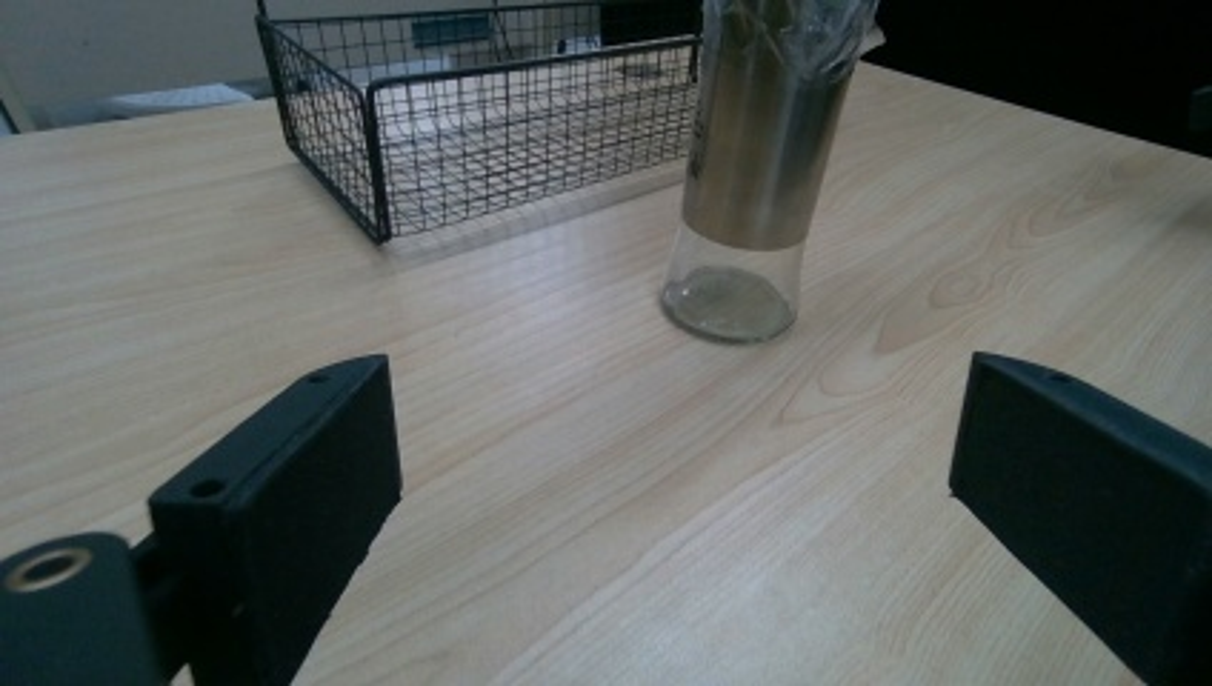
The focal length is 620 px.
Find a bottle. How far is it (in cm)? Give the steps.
Pixel: (750, 172)
Endpoints: (689, 154), (825, 175)
Size in pixels = sqrt((825 - 689)^2 + (175 - 154)^2) = 138 px
True size: about 5.2 cm
Depth = focal length * true size / size in pixels = 620 * 5.2 / 138 = 23.4 cm
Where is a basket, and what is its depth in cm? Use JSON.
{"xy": [473, 121], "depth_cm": 45.8}
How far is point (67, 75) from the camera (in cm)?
118.7
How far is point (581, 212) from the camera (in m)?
0.360
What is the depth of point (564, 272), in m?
0.310
